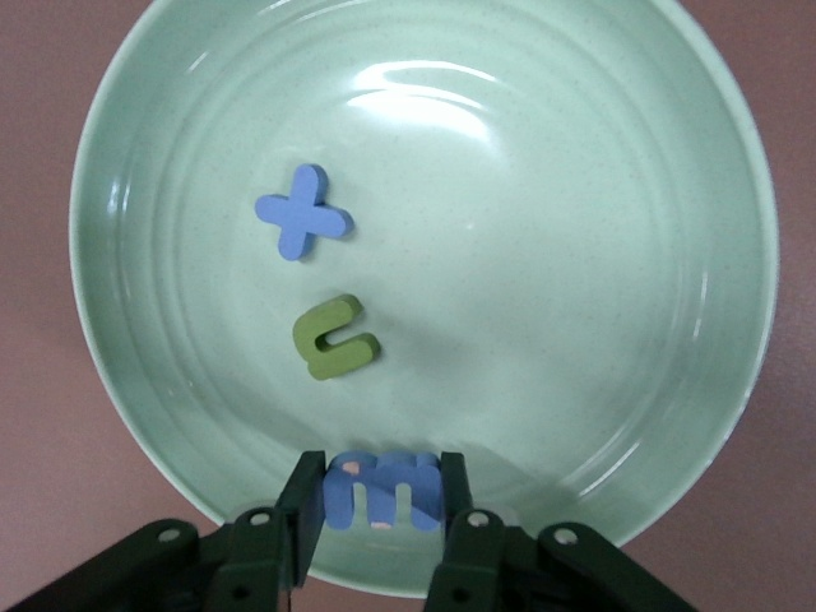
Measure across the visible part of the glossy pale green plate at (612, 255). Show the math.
Real size ≈ 19.5 cm
Opposite edges: (73, 272), (778, 272)
Size in the image = 778 − 73 = 705 px
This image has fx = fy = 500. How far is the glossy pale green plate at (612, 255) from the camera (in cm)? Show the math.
Distance from the camera = focal length × real size / size in the image = 500 × 19.5 / 705 = 13.8 cm
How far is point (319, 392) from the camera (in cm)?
17.5
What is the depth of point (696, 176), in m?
0.127
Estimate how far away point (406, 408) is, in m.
0.171
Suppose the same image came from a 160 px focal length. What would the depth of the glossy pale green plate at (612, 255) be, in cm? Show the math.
Distance from the camera = focal length × real size / size in the image = 160 × 19.5 / 705 = 4.4 cm
